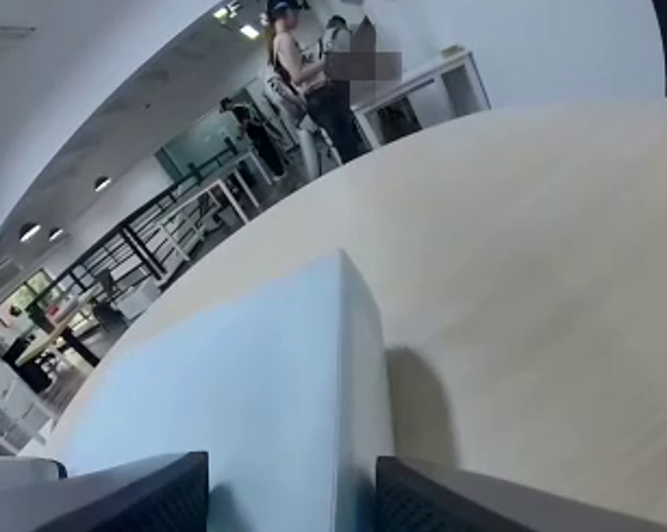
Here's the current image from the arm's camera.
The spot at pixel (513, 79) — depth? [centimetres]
It's roughly 152.8 cm from the lens.
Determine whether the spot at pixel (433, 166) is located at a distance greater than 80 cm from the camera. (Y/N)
N
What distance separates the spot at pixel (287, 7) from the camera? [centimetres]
Maybe 174.7 cm.
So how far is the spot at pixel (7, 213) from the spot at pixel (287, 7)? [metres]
Close to 4.472 m.
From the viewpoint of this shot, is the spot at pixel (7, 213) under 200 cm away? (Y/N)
N
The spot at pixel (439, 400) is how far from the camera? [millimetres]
I'd say 176 mm.
